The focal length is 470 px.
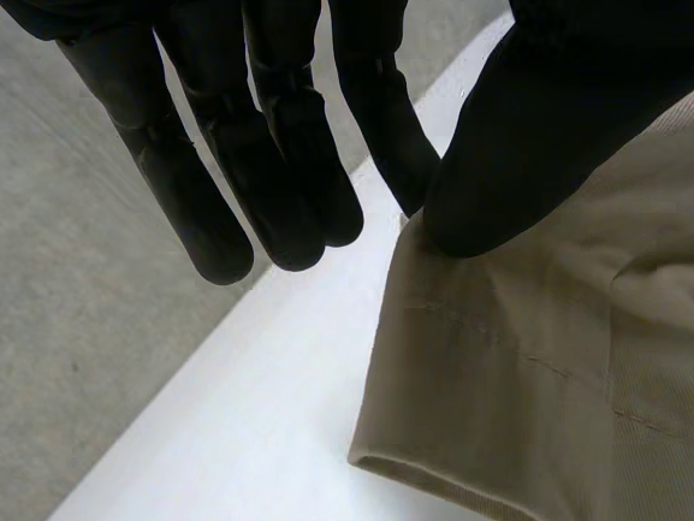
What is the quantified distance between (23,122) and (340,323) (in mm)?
459

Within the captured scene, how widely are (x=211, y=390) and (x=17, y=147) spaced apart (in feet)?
1.199

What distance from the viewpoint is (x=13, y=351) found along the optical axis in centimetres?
54.9

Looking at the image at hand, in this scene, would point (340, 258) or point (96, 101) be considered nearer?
point (340, 258)

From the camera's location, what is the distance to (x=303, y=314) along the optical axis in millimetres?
456

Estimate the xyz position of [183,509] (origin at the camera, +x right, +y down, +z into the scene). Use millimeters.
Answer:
(-121, 184, 342)

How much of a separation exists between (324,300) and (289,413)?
13.0 cm

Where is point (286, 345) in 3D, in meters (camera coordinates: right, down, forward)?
(-0.055, 0.078, 0.428)

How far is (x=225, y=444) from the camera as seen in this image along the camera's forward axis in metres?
0.371

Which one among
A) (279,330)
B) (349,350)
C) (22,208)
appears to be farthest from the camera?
(22,208)

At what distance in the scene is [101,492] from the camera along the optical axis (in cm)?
49.5

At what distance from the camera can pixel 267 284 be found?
24.63 inches

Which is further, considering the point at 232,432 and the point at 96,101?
the point at 96,101

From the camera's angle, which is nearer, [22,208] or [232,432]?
[232,432]

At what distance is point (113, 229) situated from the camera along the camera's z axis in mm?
597

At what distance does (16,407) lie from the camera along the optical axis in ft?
1.806

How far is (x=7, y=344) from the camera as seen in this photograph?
0.546 meters

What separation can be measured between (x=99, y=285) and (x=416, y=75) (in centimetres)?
59.4

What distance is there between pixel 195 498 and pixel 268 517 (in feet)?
0.334

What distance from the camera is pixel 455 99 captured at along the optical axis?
25.21 inches

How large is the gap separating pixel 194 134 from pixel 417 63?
1.322 ft

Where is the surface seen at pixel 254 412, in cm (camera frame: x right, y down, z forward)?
(-7.4, 12.2, 37.6)

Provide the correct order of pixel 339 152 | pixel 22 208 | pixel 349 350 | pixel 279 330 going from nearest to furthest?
pixel 349 350
pixel 279 330
pixel 22 208
pixel 339 152
